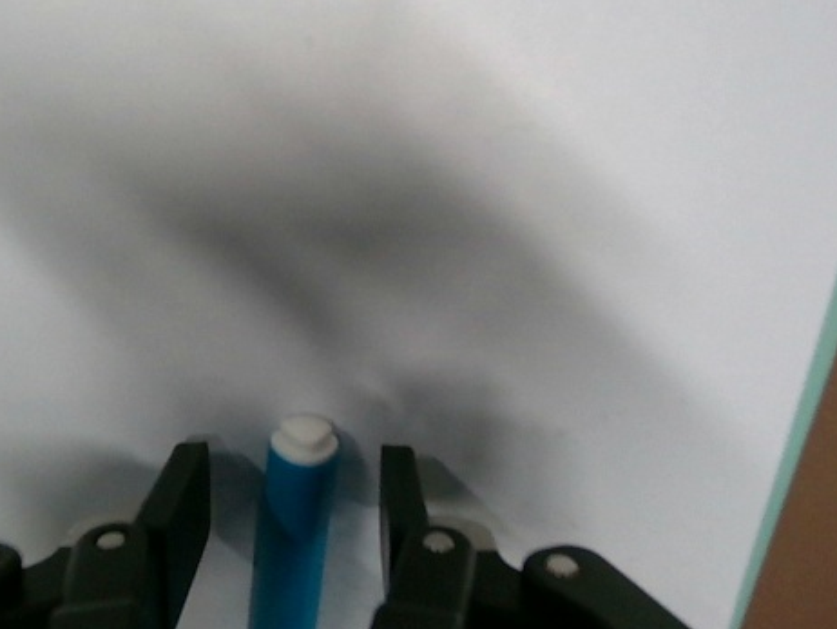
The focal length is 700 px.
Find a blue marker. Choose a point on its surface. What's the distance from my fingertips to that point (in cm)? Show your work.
Where the fingertips would meet: pixel (298, 488), depth ≈ 16.4 cm
Blue marker: pixel (298, 555), depth ≈ 15.5 cm
Ahead = object depth − fingertip depth = 15.5 − 16.4 = -0.9 cm
Right of the fingertips ≈ 0.0 cm
Down from the fingertips ≈ 1.2 cm
Distance = √(ahead² + right² + down²) = √((-0.9)² + 0.0² + 1.2²) = 1.5 cm
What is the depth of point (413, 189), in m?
0.152
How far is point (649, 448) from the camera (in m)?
0.163
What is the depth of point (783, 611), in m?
0.173
